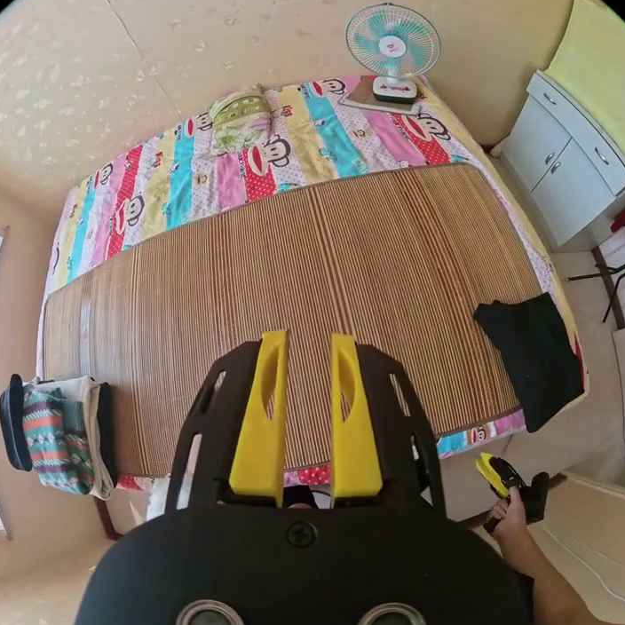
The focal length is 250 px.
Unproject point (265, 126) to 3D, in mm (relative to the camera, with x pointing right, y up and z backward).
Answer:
(-199, 806, -909)

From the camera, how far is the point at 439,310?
2.058 ft

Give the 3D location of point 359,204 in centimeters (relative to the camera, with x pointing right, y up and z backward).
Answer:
(14.7, 34.6, -75.6)

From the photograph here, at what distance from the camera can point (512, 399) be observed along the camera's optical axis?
523 mm

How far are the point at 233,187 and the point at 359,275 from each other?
0.597 meters

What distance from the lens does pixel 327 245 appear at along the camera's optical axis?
0.726 metres

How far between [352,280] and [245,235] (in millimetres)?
377

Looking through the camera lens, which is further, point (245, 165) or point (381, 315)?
point (245, 165)

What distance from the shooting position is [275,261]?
0.732 metres

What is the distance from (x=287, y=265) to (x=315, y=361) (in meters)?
0.290

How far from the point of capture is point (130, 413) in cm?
64.8

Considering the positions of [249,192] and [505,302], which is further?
[249,192]

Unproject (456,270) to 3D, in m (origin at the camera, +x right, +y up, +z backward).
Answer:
(0.417, 0.130, -0.652)

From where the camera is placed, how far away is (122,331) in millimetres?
737

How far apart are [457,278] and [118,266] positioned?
120.8 cm

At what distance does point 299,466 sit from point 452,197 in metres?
0.941

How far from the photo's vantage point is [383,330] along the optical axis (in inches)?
24.83

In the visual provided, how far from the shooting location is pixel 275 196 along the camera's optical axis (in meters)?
0.811

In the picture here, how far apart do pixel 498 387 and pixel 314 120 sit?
3.958 ft

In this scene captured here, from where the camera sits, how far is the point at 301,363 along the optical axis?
63.2cm

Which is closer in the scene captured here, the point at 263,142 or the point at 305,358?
the point at 305,358
